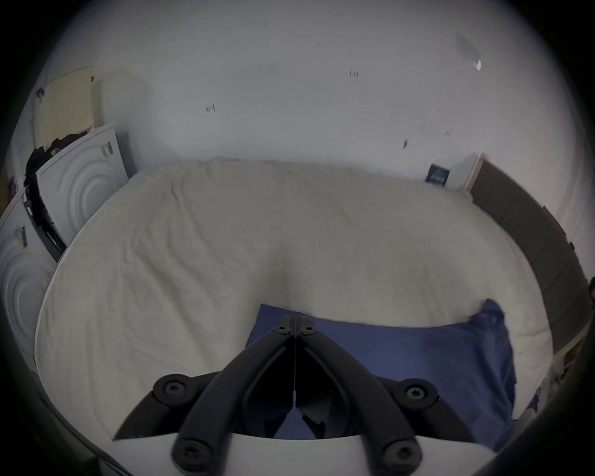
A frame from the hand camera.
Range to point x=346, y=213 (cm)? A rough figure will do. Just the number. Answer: 47
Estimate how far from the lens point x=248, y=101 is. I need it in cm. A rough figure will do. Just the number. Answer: 61
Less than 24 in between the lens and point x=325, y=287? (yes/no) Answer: yes
